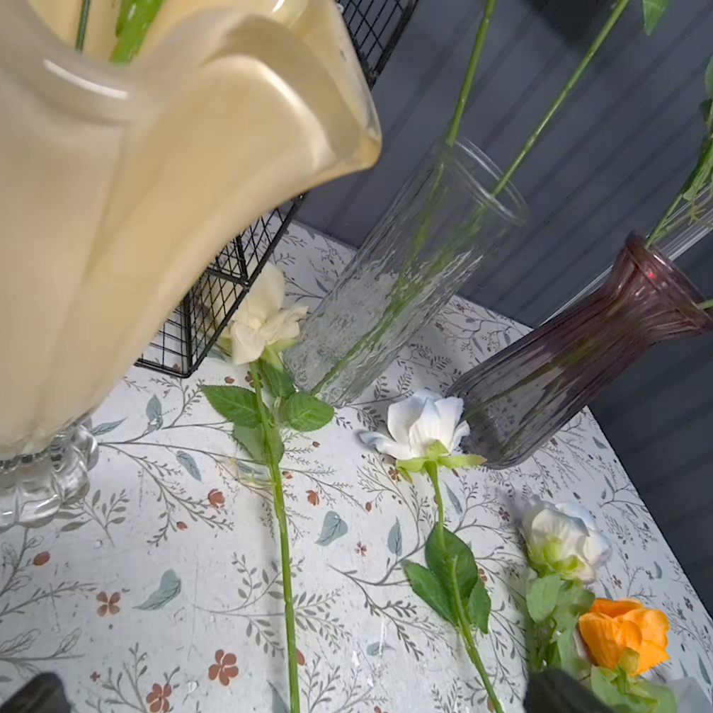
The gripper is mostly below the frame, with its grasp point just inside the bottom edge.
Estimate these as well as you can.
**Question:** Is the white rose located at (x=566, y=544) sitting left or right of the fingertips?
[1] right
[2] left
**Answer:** [1]

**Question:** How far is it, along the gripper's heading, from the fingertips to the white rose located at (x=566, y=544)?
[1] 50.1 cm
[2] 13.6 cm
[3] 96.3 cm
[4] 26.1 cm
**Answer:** [4]

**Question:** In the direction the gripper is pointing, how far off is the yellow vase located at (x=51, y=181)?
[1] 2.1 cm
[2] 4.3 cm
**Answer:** [2]

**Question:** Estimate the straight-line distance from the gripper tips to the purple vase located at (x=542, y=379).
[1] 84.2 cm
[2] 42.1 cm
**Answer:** [2]

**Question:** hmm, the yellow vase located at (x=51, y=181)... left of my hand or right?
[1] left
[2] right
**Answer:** [1]

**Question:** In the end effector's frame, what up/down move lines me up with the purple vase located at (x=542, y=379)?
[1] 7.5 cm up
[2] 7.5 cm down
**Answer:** [2]

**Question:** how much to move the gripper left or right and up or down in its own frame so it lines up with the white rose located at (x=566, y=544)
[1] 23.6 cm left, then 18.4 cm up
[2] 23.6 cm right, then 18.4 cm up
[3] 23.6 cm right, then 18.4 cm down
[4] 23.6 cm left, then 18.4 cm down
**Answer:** [3]

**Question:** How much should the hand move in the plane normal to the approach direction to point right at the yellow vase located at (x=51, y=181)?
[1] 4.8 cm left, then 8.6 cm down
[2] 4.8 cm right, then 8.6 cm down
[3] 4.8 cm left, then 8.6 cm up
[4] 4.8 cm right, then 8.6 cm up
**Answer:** [3]

